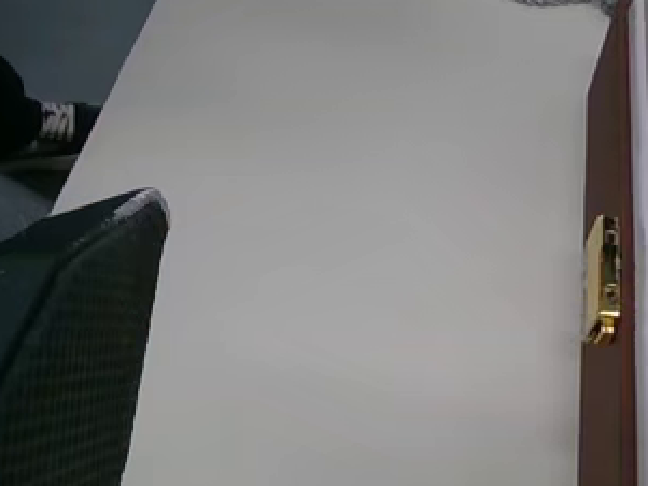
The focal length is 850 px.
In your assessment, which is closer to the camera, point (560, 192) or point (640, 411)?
point (640, 411)

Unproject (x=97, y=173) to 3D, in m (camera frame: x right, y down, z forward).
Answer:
(-0.080, -0.025, 0.307)

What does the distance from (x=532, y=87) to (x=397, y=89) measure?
2.06 inches

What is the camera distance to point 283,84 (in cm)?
32.5

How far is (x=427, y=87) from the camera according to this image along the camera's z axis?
320mm

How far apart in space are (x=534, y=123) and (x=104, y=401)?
250mm

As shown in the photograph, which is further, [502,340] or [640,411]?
[502,340]

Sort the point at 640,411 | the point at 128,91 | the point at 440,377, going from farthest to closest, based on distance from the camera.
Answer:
the point at 128,91, the point at 440,377, the point at 640,411

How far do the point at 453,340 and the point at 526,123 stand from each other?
0.094 metres

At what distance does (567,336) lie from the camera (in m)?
0.261

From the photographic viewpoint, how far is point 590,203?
0.278 metres

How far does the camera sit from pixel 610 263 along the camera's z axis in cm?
22.7

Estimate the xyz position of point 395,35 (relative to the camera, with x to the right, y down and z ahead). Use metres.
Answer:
(0.029, -0.084, 0.337)

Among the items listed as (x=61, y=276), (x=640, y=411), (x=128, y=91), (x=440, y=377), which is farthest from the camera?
(x=128, y=91)

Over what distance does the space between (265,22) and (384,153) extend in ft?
0.284

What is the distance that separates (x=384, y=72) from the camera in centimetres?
32.5

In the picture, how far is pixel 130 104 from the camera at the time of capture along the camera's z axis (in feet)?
1.070

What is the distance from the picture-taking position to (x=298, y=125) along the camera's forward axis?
1.023ft

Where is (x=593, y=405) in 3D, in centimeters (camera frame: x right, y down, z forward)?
(7.4, 4.5, 23.2)

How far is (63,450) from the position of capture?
0.075 meters

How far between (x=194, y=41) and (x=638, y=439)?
231 millimetres

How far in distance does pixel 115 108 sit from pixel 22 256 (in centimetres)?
25.8
